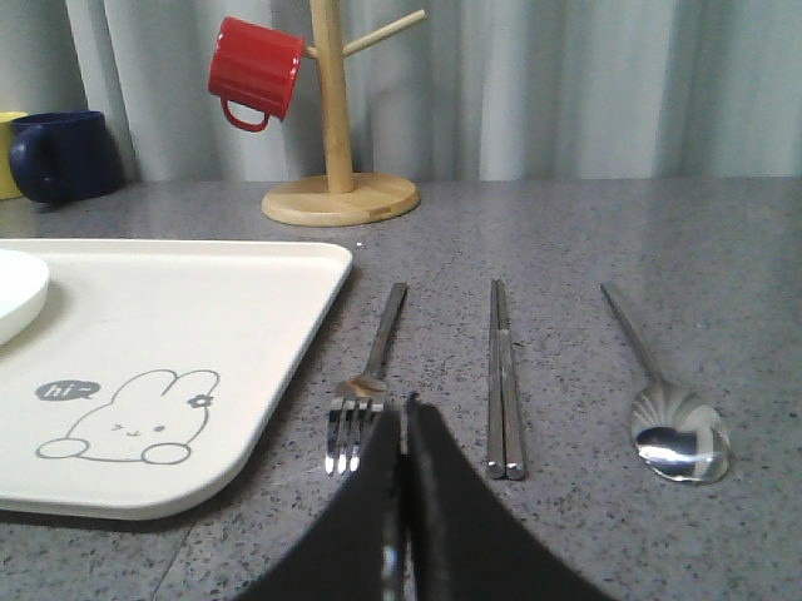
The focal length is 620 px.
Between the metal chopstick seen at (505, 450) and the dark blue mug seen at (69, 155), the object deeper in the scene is the dark blue mug.
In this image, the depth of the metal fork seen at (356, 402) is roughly 25.8 centimetres.
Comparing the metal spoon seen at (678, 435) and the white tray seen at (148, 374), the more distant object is the white tray.
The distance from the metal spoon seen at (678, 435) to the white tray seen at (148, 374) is 25.0 centimetres.
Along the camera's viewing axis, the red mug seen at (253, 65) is 50.0 centimetres out.
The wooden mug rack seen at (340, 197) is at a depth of 57.4 centimetres.
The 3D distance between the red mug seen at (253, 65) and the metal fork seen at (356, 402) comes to 34.6 centimetres.
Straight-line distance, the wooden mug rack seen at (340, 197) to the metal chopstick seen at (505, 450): 36.9 centimetres.
